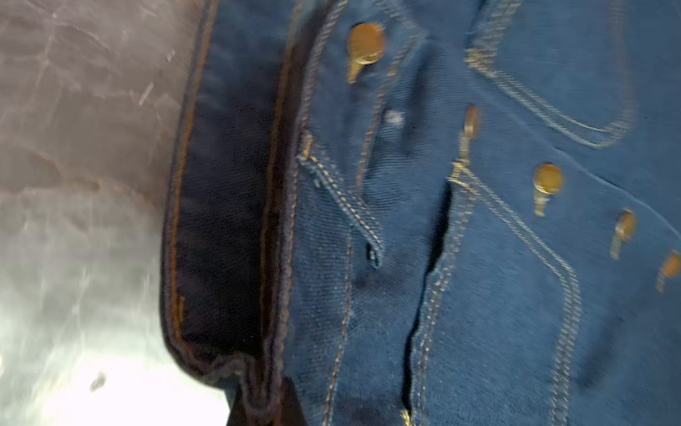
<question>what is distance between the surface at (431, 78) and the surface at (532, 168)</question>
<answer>82 mm</answer>
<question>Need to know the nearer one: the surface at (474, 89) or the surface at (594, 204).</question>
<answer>the surface at (474, 89)</answer>
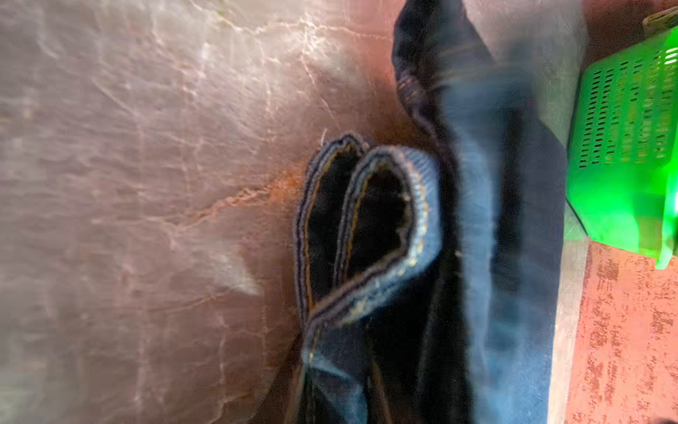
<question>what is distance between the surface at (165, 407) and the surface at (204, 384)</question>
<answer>11 mm</answer>
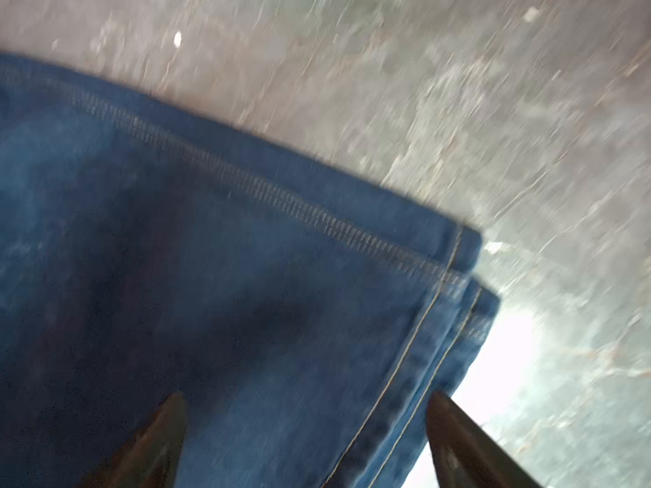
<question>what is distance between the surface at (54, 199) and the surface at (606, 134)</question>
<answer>336 mm</answer>
